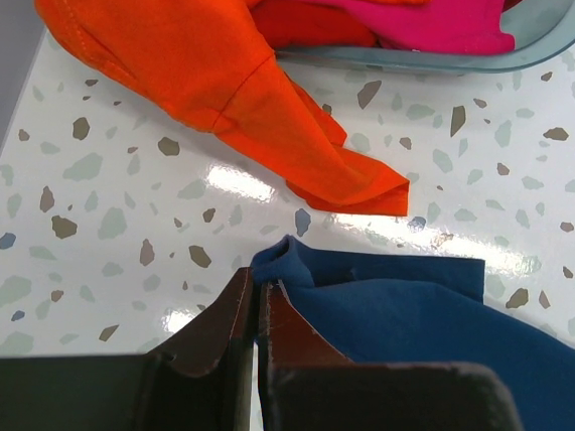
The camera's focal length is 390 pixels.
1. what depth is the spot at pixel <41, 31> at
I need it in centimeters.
32.3 cm, roughly.
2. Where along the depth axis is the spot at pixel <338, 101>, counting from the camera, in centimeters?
31.6 cm from the camera.
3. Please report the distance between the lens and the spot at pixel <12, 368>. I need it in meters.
Around 0.033 m.
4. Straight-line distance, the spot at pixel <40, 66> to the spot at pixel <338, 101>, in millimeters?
Roughly 251 mm in a straight line.
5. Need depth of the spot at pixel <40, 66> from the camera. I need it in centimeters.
About 32.1 cm from the camera.
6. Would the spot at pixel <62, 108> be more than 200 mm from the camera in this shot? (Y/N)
Y.
